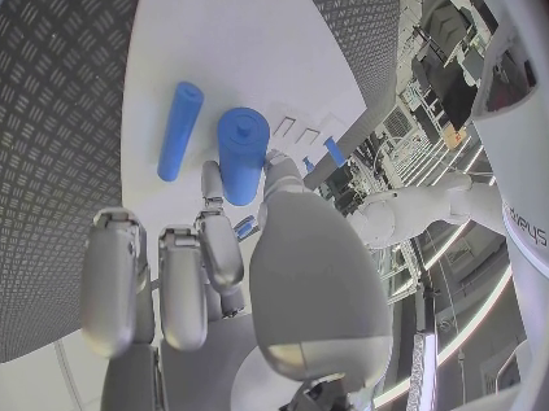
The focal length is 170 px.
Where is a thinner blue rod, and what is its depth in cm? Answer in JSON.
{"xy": [181, 131], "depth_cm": 8.0}
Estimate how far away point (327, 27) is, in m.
0.09
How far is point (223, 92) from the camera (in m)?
0.10
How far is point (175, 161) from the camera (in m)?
0.09
